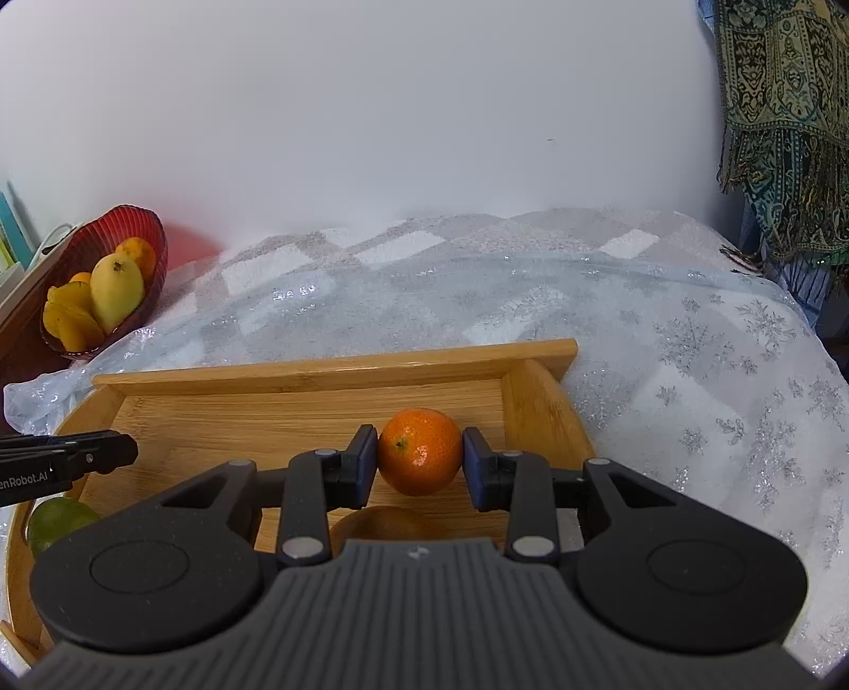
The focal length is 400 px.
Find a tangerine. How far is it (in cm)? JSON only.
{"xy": [419, 446], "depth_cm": 12.6}
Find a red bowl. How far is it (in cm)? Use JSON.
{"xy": [98, 238], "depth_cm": 41.7}
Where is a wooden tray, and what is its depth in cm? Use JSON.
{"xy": [192, 420], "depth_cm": 23.7}
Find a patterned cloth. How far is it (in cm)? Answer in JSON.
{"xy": [700, 379], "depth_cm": 20.5}
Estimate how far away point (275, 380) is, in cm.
23.6
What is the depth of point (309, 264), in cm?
41.6
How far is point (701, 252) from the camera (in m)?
0.32
